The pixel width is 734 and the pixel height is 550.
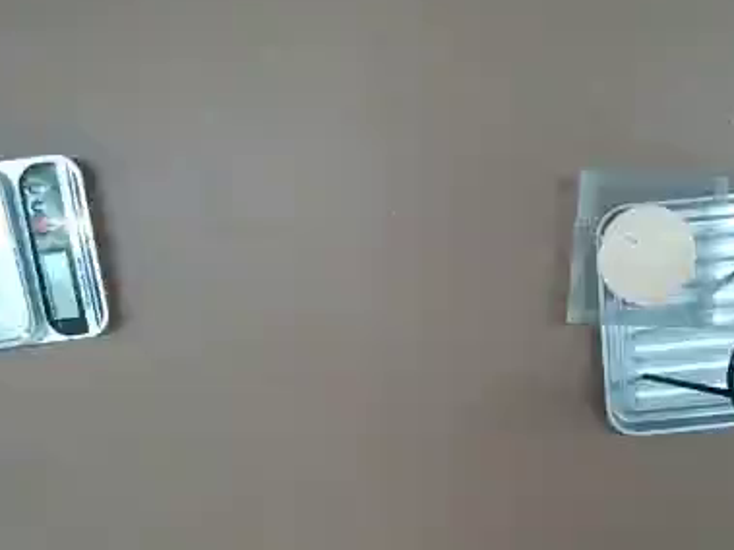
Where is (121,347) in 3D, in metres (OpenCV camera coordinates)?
(-0.208, 0.063, 0.664)

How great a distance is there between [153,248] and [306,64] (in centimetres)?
19.8

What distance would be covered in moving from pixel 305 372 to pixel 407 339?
93 millimetres

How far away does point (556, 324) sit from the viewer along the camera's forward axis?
63.1 cm

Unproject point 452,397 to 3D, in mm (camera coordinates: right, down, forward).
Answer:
(74, 107, 643)

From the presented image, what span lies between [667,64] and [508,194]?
6.57 inches

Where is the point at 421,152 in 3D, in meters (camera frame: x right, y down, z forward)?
(0.046, -0.100, 0.632)

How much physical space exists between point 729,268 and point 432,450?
30.0cm

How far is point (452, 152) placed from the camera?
2.067ft

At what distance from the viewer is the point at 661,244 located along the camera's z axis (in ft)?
1.993

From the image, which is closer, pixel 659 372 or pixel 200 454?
pixel 659 372

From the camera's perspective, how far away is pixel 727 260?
24.17 inches

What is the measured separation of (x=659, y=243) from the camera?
60.7 centimetres

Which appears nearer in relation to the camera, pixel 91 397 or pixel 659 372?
pixel 659 372

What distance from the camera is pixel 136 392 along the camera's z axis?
0.666 metres

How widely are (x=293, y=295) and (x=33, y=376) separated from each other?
0.235 m

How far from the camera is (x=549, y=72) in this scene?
619 mm

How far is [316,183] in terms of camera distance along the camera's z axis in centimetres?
64.1

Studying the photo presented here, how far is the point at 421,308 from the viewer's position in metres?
0.641

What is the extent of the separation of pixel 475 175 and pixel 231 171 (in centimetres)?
20.1
